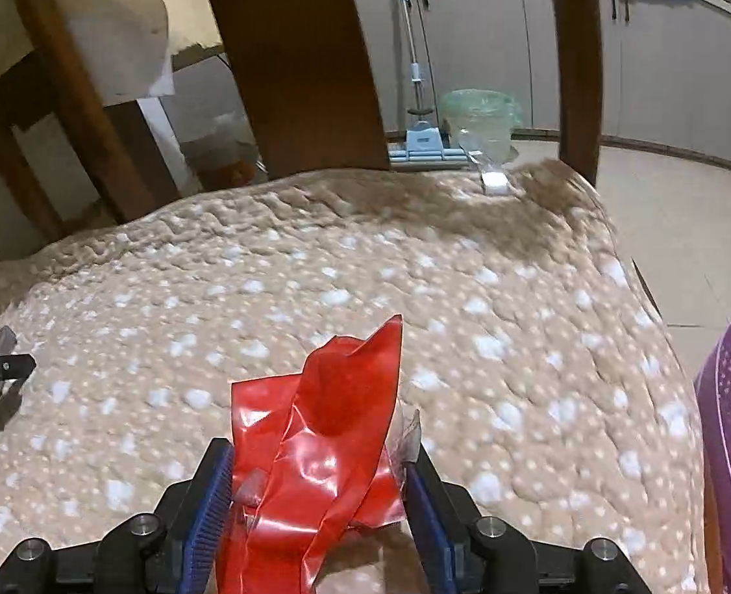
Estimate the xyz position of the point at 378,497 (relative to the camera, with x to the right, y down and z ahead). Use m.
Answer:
(0.004, 0.052, 0.096)

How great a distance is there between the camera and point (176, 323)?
0.235 meters

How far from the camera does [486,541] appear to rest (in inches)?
2.56

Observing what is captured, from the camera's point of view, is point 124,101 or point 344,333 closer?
point 344,333

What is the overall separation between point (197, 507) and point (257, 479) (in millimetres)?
26

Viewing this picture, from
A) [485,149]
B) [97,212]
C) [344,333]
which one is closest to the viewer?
[344,333]

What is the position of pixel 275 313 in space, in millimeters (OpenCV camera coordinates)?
(-52, 9, 227)

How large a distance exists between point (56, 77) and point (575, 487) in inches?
16.10

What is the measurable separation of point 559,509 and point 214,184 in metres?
1.349

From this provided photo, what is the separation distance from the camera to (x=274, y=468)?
0.098 metres

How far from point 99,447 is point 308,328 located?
134mm

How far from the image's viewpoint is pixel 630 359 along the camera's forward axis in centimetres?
15.7

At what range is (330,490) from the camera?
3.72 inches

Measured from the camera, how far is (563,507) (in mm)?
119

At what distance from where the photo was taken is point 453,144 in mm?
1248

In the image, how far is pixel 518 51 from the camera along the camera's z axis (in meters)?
1.138

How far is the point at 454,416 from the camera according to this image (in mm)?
157

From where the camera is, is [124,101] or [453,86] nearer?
[124,101]

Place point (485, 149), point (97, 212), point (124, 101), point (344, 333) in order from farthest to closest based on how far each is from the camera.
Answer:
point (485, 149)
point (97, 212)
point (124, 101)
point (344, 333)

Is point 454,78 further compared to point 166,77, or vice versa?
point 454,78

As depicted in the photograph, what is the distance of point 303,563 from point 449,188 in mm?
265

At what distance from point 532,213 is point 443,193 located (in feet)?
0.218

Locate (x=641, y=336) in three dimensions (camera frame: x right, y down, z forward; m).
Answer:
(0.140, 0.015, 0.164)
